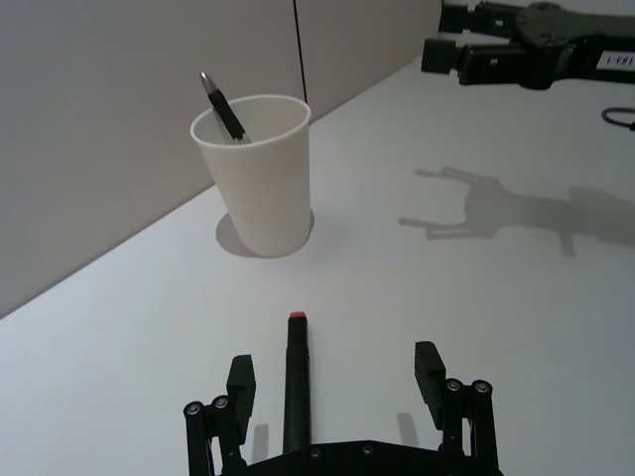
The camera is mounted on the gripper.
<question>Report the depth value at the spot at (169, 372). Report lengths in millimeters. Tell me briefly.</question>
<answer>Looking through the camera, the spot at (169, 372) is about 257 millimeters away.</answer>
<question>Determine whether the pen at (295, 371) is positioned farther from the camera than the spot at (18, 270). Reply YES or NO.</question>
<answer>NO.</answer>
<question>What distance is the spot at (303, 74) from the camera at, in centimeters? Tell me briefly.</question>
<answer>From the viewpoint of this photo, the spot at (303, 74) is 49.9 centimeters away.</answer>
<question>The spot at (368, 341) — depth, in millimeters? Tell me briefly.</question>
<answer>The estimated depth of the spot at (368, 341) from the camera is 272 millimeters.</answer>
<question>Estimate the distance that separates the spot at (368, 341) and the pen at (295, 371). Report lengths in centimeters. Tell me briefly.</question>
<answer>Straight-line distance, the spot at (368, 341) to the pen at (295, 371): 5.8 centimeters.</answer>
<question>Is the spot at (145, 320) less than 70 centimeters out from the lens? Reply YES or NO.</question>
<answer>YES.</answer>
